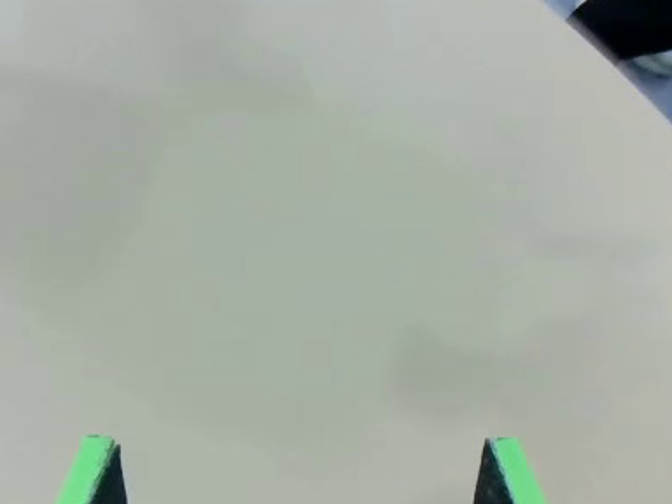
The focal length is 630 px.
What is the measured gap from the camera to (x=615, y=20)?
41.86 inches

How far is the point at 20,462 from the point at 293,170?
0.262m

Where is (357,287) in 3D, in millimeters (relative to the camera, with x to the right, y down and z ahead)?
(14, 22, 395)

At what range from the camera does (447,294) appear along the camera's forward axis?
40.0 cm

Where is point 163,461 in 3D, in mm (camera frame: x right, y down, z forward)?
(-106, 129, 368)

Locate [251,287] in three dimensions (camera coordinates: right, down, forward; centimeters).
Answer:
(-5.2, 2.2, 39.0)

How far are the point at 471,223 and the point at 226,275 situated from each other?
0.161 m

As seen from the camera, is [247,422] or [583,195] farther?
[583,195]

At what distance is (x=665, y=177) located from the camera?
1.414 ft

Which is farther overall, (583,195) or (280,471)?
(583,195)

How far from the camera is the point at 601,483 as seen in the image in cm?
38.8

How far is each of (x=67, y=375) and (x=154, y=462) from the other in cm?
7.8

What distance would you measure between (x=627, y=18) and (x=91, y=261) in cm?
104.6

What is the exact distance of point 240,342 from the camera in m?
0.384

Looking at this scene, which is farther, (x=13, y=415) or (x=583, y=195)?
(x=583, y=195)

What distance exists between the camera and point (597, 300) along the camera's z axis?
1.341ft

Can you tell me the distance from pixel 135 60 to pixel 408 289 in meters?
0.240

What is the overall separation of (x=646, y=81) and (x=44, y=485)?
1577 millimetres

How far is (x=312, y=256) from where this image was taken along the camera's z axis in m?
0.396

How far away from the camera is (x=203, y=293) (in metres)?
0.387

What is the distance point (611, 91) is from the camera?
438mm
